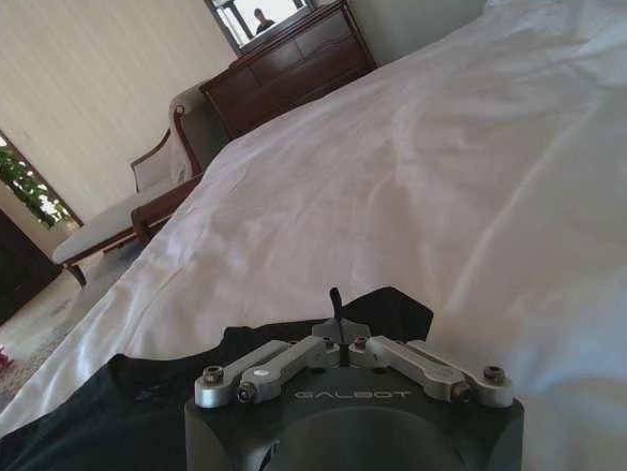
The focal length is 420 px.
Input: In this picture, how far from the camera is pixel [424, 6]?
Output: About 116.7 in.
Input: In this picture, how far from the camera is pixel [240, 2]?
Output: About 120.7 in.
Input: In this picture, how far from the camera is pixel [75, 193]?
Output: About 161.8 in.
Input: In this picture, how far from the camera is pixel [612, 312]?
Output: About 9.6 in.
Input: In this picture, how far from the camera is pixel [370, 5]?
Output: About 118.2 in.
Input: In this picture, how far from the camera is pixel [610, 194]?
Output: About 13.5 in.
